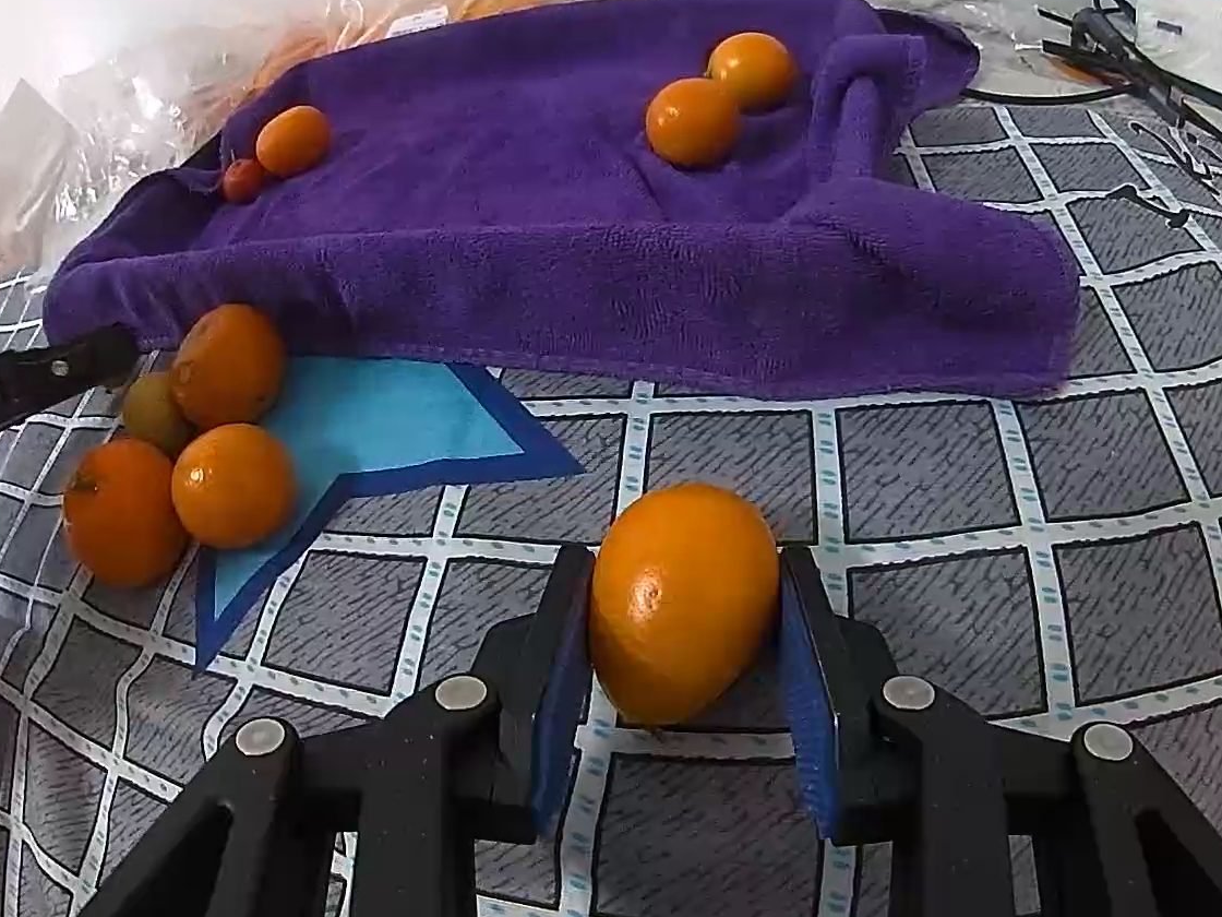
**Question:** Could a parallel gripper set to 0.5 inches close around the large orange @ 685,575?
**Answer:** no

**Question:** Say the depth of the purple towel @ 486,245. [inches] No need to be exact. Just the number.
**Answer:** 6

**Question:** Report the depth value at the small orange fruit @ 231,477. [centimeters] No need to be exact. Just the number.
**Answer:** 14

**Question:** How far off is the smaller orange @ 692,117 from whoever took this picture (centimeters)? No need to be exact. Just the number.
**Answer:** 21

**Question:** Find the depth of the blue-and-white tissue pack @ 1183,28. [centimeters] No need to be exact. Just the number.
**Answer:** 24

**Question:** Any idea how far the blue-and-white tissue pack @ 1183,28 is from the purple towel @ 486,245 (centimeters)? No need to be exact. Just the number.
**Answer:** 36

